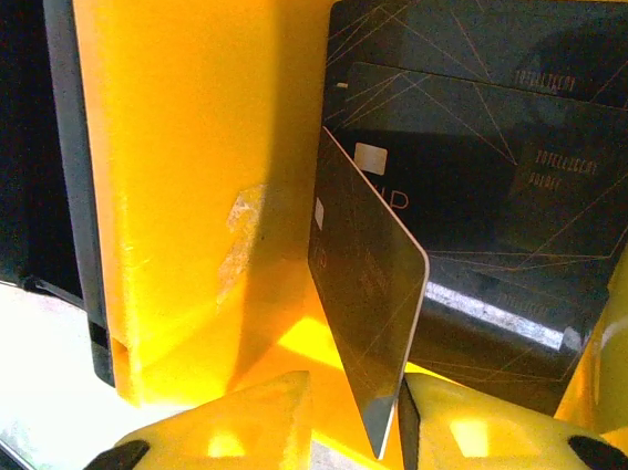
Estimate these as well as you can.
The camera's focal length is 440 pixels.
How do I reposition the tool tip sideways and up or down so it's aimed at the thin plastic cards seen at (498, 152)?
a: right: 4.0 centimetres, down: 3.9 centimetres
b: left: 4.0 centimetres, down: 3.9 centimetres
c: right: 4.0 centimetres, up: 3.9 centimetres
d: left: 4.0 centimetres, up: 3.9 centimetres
c: right: 4.0 centimetres, up: 3.9 centimetres
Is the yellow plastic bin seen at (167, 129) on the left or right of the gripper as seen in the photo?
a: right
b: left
b: left
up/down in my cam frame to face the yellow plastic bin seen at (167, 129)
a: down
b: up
b: up
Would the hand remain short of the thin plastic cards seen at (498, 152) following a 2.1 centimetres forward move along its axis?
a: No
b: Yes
b: Yes
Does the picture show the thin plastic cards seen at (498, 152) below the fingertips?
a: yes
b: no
b: no
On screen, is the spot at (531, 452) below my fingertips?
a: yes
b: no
a: yes
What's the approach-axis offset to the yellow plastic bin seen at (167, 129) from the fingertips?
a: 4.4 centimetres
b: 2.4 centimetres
b: 2.4 centimetres
